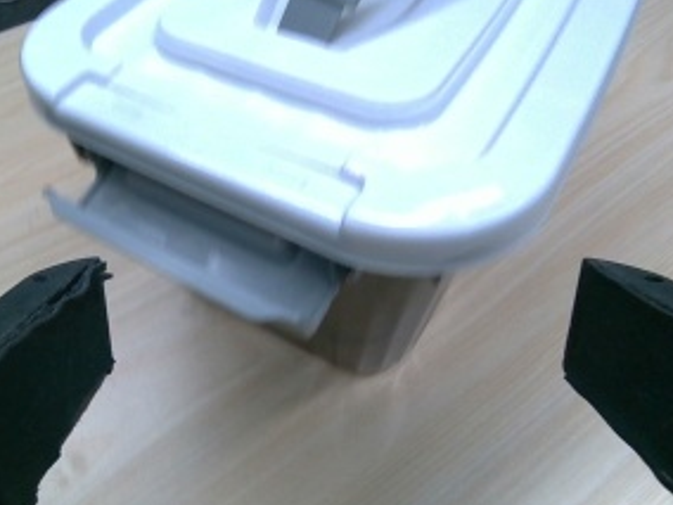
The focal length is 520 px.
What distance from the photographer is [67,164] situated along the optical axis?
0.308 m

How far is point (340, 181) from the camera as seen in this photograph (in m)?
0.127

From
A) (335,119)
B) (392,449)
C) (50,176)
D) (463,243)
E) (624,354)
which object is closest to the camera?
(624,354)

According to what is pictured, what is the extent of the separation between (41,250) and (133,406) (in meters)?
0.111

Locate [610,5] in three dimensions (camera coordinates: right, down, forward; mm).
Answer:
(84, -76, 165)

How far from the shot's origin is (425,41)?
15.6 cm

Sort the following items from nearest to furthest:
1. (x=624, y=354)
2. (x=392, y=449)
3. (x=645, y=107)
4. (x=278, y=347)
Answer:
(x=624, y=354)
(x=392, y=449)
(x=278, y=347)
(x=645, y=107)

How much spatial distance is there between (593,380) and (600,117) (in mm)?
302

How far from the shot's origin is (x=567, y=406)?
0.231m

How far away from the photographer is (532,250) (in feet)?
0.916

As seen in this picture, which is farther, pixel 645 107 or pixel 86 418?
pixel 645 107

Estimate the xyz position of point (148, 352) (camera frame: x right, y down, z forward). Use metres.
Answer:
(-0.090, 0.048, 0.239)

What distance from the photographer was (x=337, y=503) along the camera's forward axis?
0.676ft

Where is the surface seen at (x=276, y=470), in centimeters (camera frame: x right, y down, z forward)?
(-2.5, 9.1, 21.2)

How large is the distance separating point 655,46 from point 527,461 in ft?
1.068

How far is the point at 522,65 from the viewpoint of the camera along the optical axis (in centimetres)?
14.9

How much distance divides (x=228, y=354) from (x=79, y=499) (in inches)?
3.36

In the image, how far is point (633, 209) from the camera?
296 mm

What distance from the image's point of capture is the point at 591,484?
21.4 centimetres

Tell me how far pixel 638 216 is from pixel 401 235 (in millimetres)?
231

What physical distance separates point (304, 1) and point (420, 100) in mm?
50

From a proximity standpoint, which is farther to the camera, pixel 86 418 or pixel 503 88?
pixel 86 418

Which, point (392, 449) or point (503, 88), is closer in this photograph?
point (503, 88)
